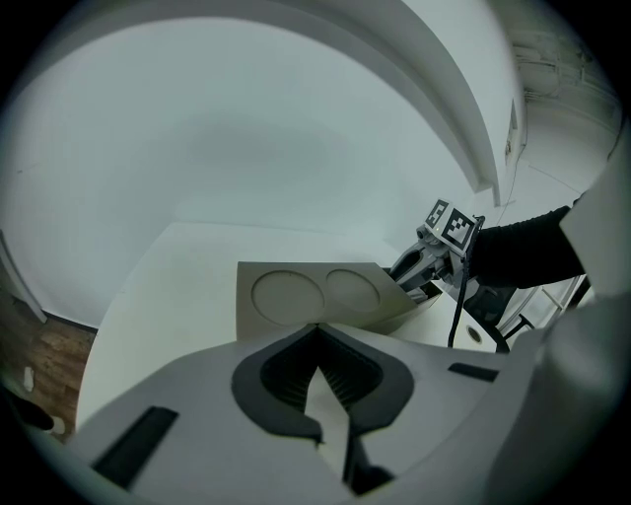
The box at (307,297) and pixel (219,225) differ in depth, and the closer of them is the box at (307,297).
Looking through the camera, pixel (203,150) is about 11 inches away.
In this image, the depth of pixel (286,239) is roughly 16 inches.
